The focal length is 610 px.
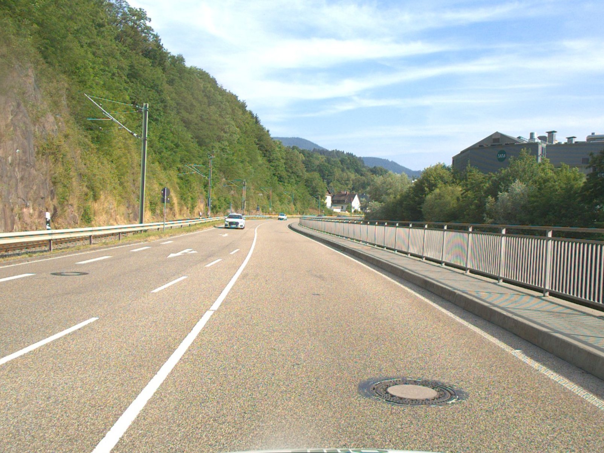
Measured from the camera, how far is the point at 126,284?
12.3 metres

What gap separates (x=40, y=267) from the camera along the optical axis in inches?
598

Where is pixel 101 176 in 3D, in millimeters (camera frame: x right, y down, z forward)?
(-17211, -4093, 52421)

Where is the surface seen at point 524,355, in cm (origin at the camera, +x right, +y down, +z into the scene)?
(239, 132, 656)

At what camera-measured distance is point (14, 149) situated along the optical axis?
34041 mm

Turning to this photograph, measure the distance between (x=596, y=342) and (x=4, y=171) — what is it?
107ft

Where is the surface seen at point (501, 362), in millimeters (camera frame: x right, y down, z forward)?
(2050, 1328, 6259)

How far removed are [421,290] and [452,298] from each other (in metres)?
1.11

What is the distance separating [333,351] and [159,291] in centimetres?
538

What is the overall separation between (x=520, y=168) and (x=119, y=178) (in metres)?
41.9

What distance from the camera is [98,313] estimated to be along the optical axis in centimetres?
883

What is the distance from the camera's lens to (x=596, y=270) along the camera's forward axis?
9248mm

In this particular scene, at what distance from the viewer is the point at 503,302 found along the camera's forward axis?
9111 millimetres

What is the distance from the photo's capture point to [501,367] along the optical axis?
19.9ft

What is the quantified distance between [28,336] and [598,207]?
66.9 metres

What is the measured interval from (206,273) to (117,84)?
69568mm

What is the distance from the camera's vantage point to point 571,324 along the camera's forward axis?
24.2 feet

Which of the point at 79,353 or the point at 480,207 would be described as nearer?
the point at 79,353

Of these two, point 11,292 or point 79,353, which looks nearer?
point 79,353

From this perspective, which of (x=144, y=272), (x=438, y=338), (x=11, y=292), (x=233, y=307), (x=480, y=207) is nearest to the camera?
(x=438, y=338)

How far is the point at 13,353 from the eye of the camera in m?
6.32

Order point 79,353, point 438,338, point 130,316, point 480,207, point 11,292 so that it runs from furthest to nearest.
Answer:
point 480,207 → point 11,292 → point 130,316 → point 438,338 → point 79,353

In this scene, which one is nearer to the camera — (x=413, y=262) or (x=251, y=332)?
(x=251, y=332)
